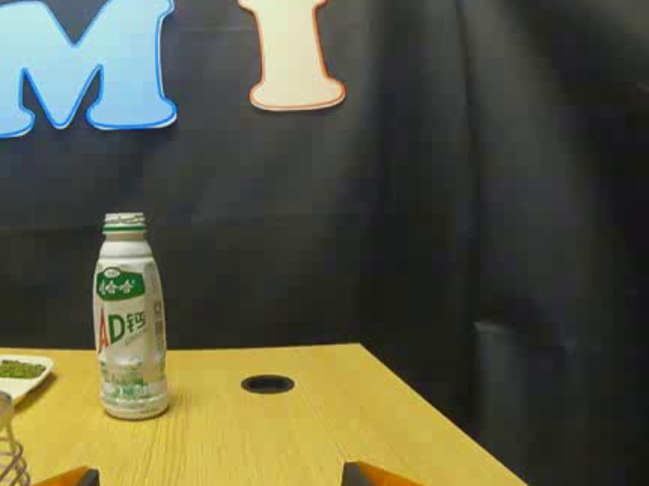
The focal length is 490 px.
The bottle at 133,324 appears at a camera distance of 36.0 centimetres.
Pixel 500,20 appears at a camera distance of 72.8 centimetres.
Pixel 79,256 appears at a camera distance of 68.7 centimetres.
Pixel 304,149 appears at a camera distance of 80.5 centimetres.
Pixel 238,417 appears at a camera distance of 34.4 centimetres.
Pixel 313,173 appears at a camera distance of 80.3 centimetres.
